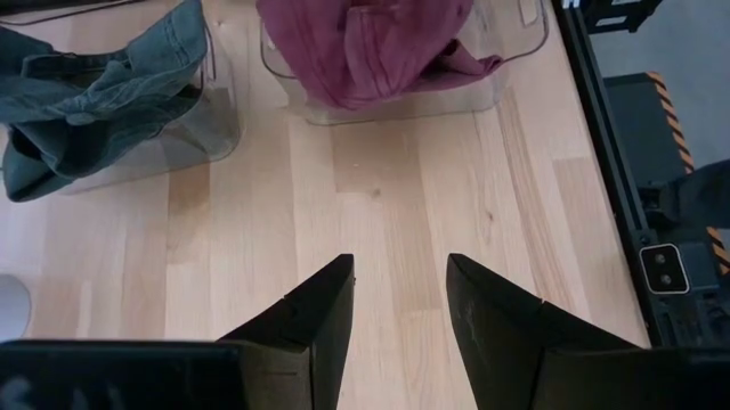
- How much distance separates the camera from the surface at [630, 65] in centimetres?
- 115.2 cm
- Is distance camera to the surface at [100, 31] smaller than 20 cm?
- no
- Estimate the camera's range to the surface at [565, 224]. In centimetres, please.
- 38.2 cm
